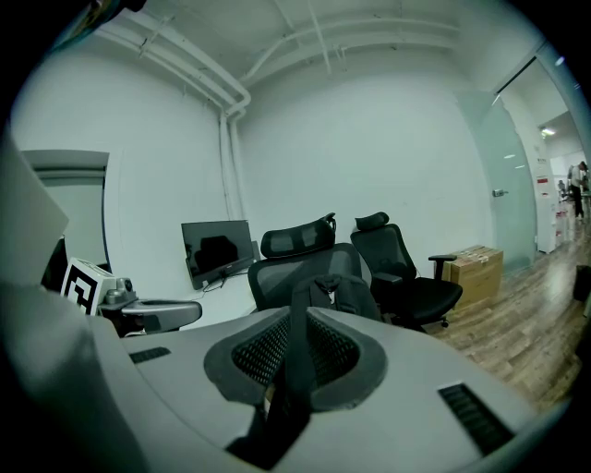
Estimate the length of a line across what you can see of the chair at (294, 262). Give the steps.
Actual span ≈ 53.4 cm
Opposite edges: (250, 278), (350, 244)
Span in pixels = √((350 − 250)² + (278 − 244)²) = 106 px
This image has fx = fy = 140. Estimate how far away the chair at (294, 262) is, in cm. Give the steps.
Depth = focal length × actual span ÷ span in pixels = 140 × 53.4 ÷ 106 = 70.5 cm
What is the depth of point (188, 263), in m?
0.784
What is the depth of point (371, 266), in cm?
118.3
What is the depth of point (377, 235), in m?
1.280
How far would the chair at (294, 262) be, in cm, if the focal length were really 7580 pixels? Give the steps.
Depth = focal length × actual span ÷ span in pixels = 7580 × 53.4 ÷ 106 = 3818.6 cm
